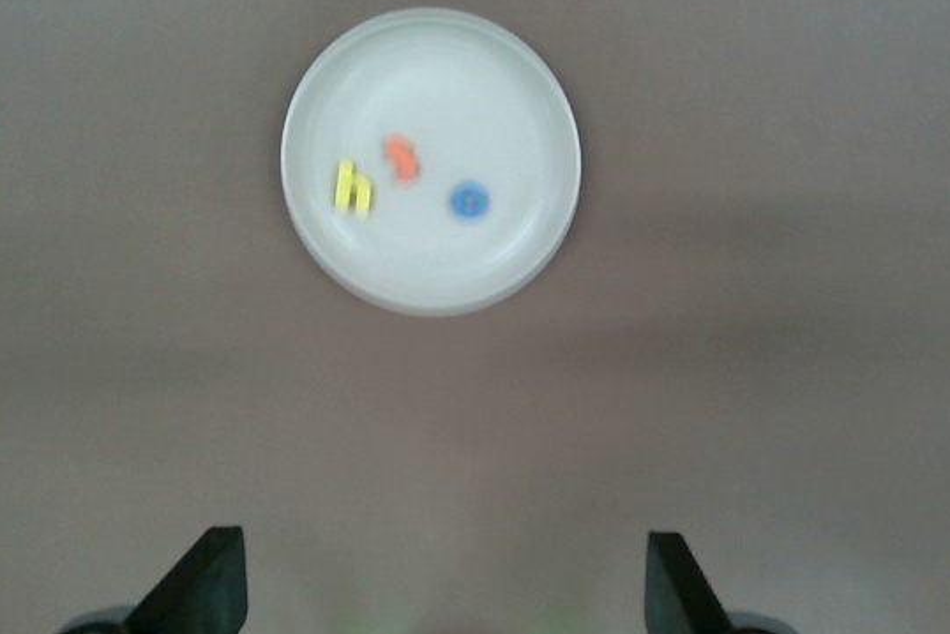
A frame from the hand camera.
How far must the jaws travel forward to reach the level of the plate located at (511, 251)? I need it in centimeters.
Approx. 33.2 centimeters.
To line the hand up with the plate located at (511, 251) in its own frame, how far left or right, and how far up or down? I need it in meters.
Right: 0.024 meters / up: 0.054 meters.
